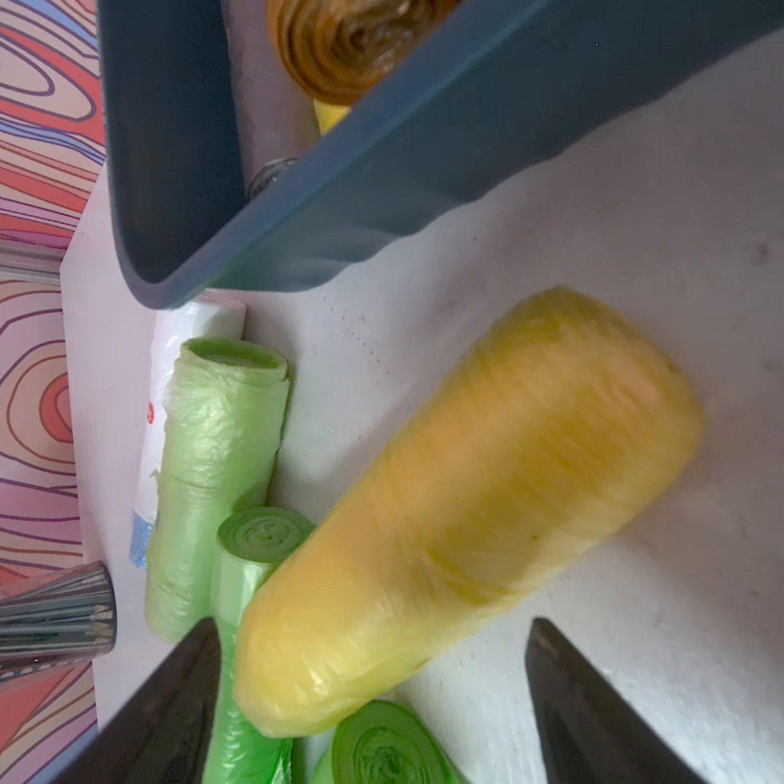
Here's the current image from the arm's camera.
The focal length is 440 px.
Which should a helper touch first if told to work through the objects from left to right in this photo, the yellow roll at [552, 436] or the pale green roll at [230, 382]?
The pale green roll
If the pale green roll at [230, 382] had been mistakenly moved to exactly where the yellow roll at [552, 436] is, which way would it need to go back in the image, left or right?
Left
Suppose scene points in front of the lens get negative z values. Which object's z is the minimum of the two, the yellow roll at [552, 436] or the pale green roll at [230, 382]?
The pale green roll
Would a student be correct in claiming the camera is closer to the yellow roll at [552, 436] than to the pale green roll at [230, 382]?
Yes
